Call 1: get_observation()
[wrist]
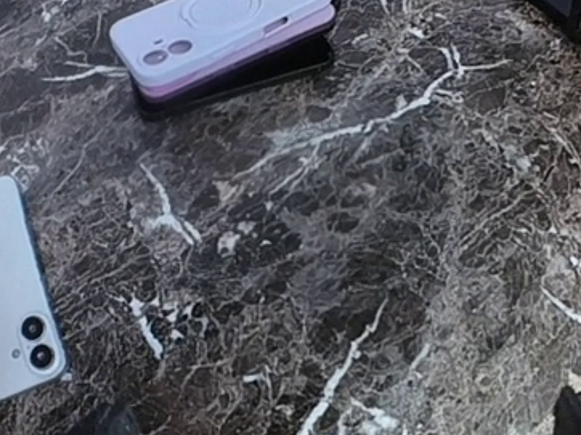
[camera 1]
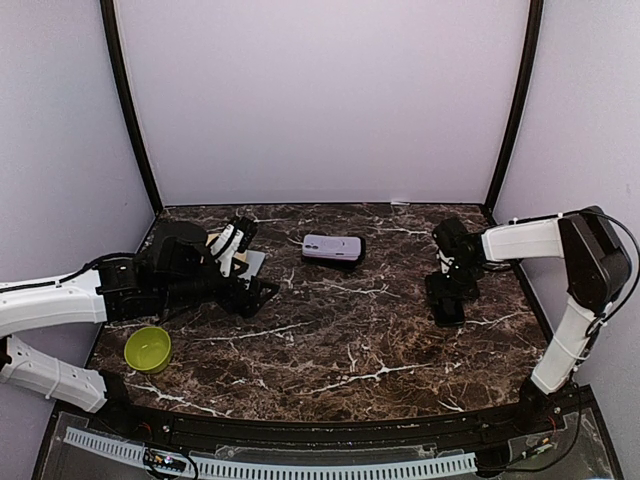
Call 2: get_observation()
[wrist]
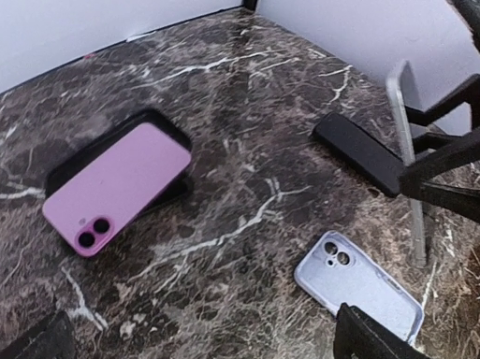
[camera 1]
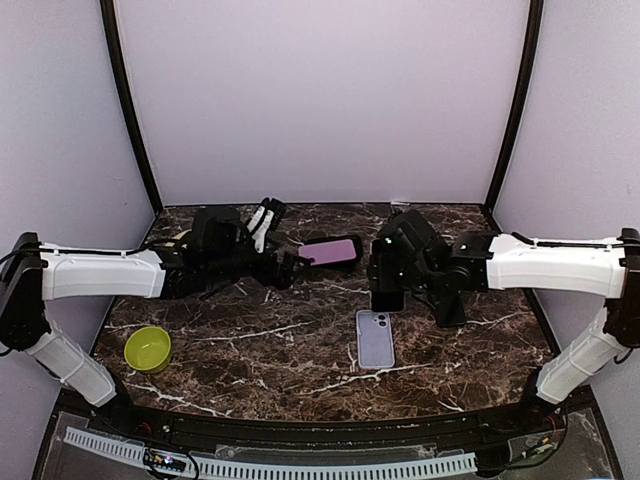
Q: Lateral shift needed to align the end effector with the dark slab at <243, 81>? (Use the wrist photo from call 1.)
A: 0.067 meters to the left
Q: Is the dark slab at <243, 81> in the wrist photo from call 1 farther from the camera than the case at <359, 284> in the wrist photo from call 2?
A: yes
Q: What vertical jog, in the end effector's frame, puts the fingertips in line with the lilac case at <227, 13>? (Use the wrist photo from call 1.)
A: 0.019 meters up
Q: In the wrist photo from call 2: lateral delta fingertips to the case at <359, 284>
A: 0.163 meters to the right
